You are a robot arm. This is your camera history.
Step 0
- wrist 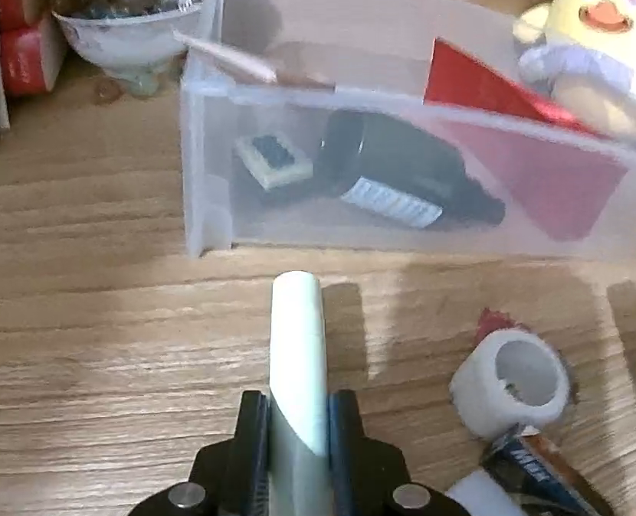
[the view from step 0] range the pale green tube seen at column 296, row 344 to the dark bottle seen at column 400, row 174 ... 77 mm
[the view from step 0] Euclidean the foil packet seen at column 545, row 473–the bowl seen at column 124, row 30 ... 283 mm
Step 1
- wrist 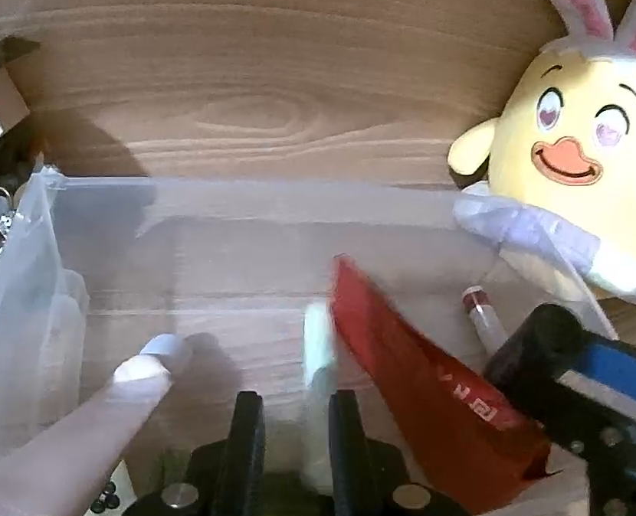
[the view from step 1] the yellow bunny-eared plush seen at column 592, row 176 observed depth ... 242 mm
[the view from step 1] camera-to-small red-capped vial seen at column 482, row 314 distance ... 264 mm
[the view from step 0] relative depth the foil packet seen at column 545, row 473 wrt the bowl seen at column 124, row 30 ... -103 mm
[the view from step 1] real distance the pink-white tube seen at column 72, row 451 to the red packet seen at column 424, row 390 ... 134 mm
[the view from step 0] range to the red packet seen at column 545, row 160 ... 169 mm
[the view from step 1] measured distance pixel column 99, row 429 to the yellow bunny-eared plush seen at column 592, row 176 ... 277 mm
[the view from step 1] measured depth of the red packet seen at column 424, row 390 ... 184 mm
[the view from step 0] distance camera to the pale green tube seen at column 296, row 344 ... 130 mm
